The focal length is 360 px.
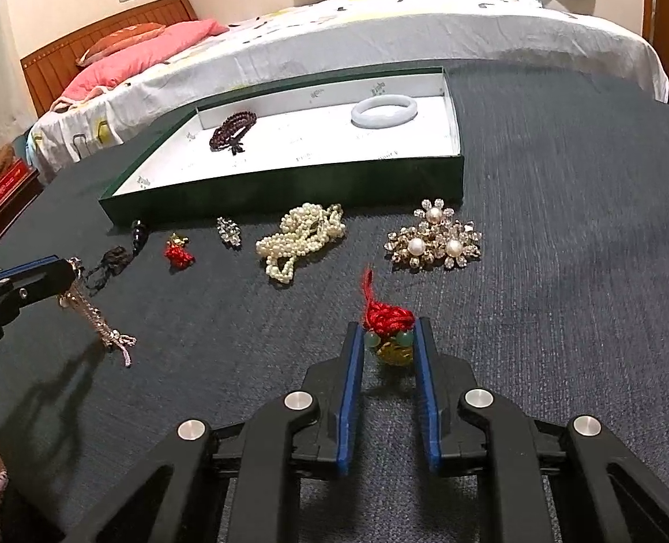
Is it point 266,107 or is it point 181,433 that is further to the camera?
point 266,107

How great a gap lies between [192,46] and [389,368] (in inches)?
70.40

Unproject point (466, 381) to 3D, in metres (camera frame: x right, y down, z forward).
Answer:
(0.035, 0.030, 0.087)

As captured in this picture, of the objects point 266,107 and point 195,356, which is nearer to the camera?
point 195,356

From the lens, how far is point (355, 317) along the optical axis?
0.175 metres

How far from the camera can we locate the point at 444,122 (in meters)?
0.299

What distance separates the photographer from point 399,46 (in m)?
0.518

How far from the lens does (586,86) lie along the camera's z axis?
0.352m

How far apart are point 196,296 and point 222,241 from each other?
0.164 ft

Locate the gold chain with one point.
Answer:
(96, 320)

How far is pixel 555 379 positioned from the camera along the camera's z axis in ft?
0.406

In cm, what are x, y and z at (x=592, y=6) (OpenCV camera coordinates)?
(135.3, -145.1, 111.8)

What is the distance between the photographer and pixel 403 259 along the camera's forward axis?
18.9 cm

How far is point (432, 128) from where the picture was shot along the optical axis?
0.294 m

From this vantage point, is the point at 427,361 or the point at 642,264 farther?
the point at 642,264

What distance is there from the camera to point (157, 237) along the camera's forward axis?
0.276 meters

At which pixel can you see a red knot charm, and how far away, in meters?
[386, 320], 0.126 meters

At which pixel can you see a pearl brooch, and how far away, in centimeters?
[432,242], 18.3 centimeters

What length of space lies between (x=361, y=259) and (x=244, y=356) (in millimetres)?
84

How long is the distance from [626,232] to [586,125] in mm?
170
